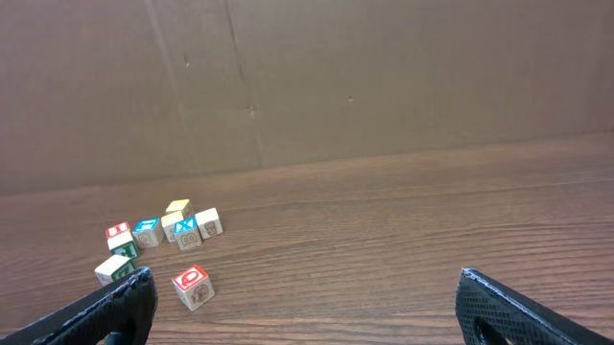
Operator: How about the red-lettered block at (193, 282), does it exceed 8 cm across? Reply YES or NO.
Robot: NO.
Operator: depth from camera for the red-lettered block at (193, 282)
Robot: About 333 mm.
